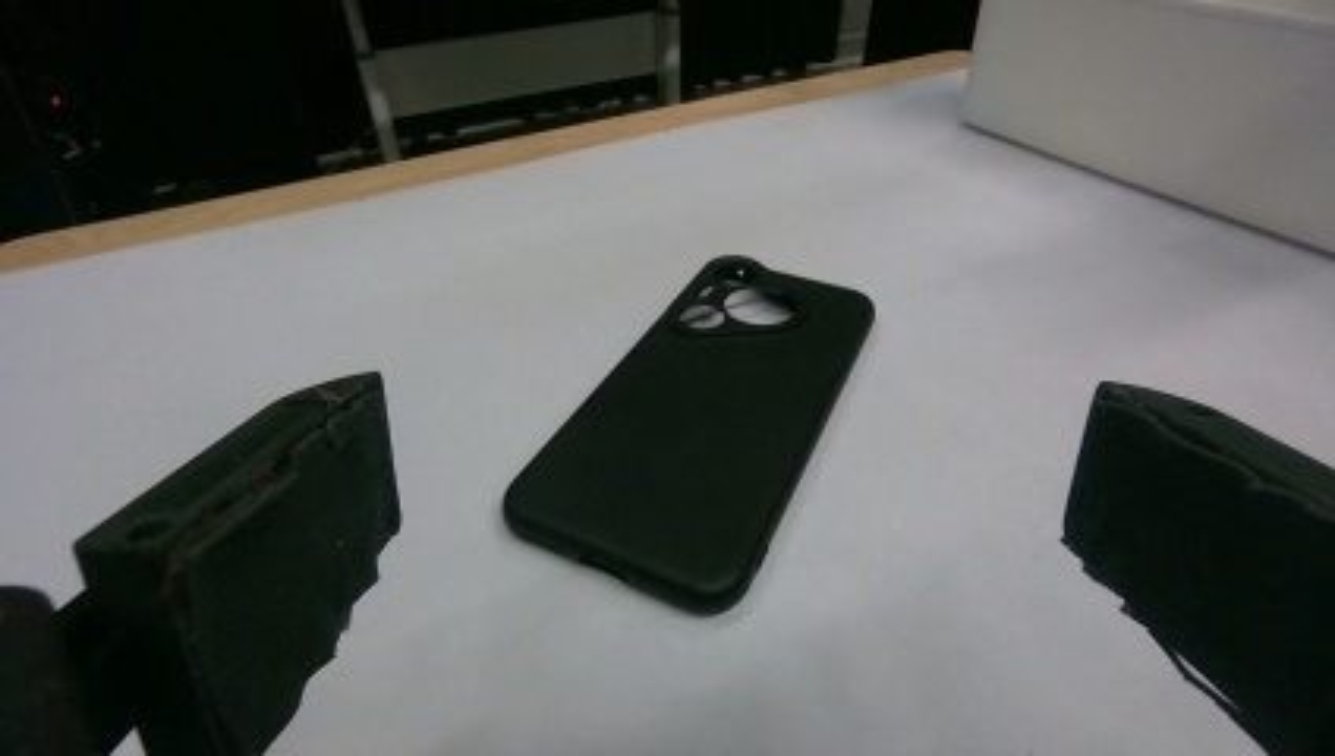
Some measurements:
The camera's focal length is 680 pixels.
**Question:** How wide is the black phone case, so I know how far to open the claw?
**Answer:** I'd put it at 7.5 cm.

